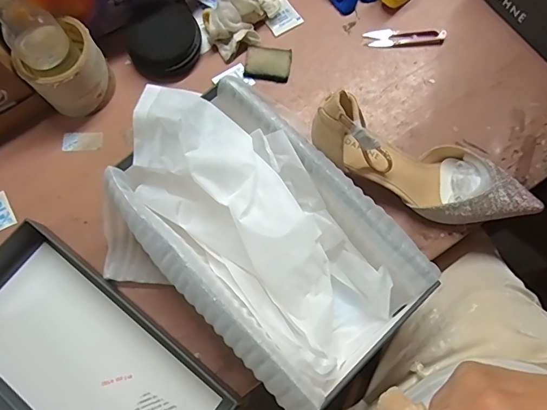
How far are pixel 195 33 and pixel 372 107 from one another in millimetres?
243

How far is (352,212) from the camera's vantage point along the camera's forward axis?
16.41 inches

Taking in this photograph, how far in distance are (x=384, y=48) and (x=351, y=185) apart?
23.9 cm

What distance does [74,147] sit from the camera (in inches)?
20.71

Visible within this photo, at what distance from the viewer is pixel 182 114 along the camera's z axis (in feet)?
1.302

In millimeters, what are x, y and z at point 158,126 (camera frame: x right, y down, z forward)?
(-109, -75, 405)

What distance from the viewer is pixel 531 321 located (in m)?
0.461

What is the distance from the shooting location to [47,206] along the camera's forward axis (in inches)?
19.88

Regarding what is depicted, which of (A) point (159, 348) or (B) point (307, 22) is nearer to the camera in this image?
(A) point (159, 348)

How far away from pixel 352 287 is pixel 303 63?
0.970ft

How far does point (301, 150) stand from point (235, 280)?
5.82 inches

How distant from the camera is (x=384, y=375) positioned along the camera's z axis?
479 mm

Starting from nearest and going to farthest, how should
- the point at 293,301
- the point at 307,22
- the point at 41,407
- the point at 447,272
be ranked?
the point at 293,301 → the point at 41,407 → the point at 447,272 → the point at 307,22

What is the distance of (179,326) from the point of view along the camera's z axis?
464 millimetres

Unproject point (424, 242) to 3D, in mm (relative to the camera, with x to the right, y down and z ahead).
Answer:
(173, 42, 485)

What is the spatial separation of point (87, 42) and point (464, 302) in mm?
520

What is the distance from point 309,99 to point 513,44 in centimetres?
28.0

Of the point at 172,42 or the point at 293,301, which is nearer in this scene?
the point at 293,301

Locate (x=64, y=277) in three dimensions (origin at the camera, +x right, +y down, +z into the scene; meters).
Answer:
(-0.234, 0.082, 0.476)

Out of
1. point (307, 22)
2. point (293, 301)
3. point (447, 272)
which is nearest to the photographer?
point (293, 301)

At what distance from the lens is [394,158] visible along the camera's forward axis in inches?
18.34

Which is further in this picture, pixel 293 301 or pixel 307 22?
pixel 307 22

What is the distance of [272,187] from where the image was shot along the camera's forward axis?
1.337 ft
